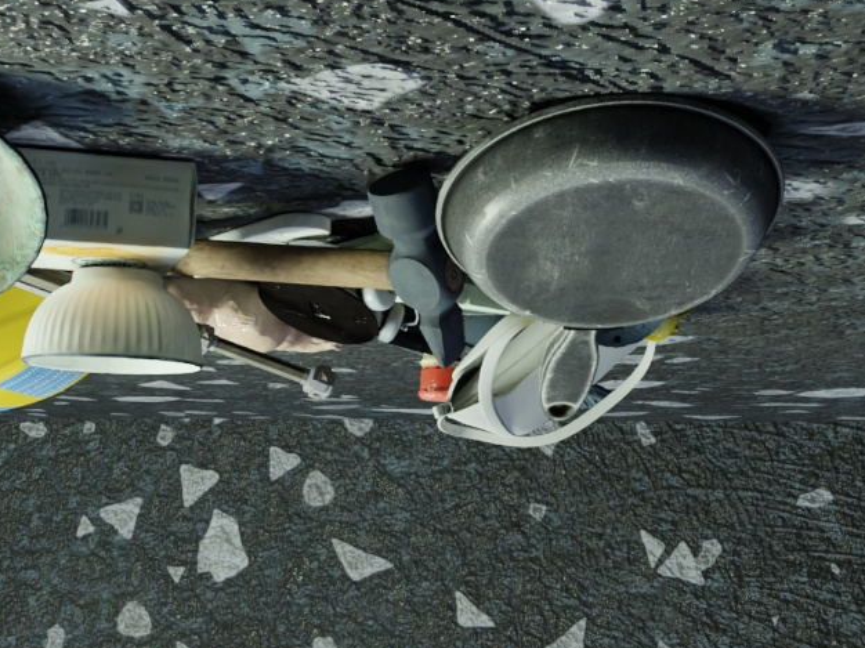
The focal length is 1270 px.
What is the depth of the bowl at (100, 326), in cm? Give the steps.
Opposite edges: (22, 344), (202, 345)
Actual span ≈ 11.8 cm
Span in the image = sqrt((202 - 22)^2 + (345 - 344)^2) = 180 px
Depth = focal length * actual span / span in the image = 1270 * 11.8 / 180 = 83.3 cm
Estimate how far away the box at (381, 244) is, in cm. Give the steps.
Opposite edges: (356, 238), (505, 315)
Actual span ≈ 13.8 cm
Span in the image = sqrt((505 - 356)^2 + (315 - 238)^2) = 168 px
Depth = focal length * actual span / span in the image = 1270 * 13.8 / 168 = 104.3 cm
